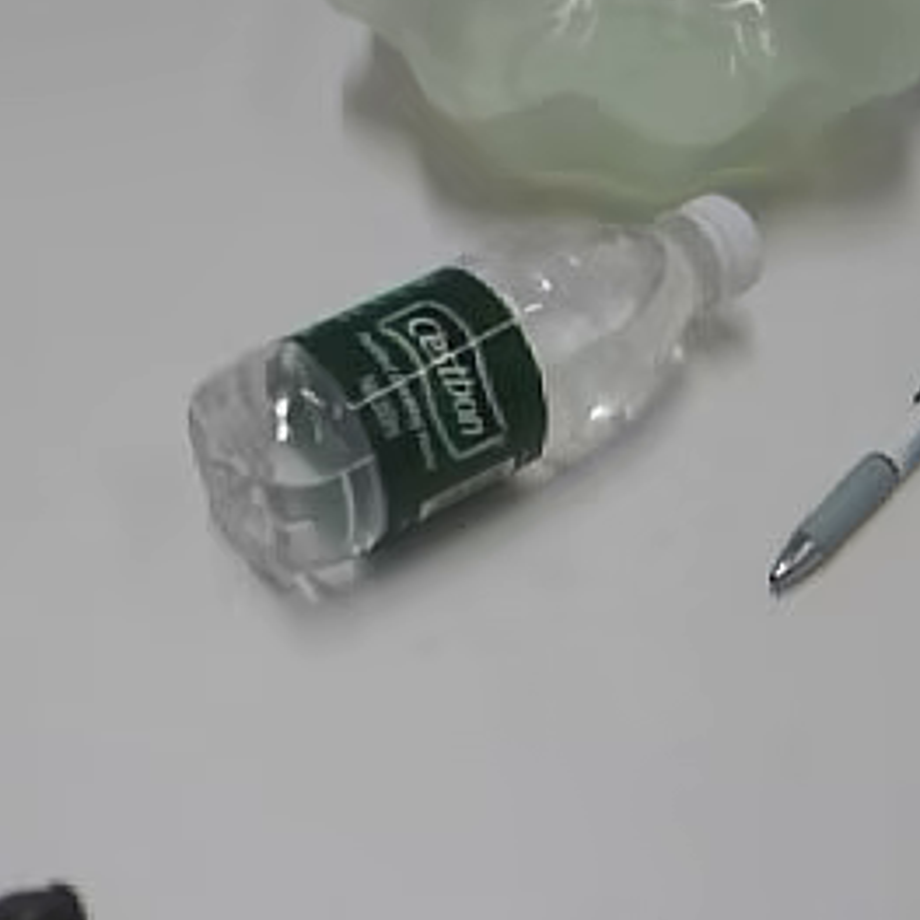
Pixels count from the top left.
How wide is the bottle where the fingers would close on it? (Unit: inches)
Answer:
2.4 inches
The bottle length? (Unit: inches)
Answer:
7.0 inches
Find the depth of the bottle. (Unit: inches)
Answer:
17.4 inches
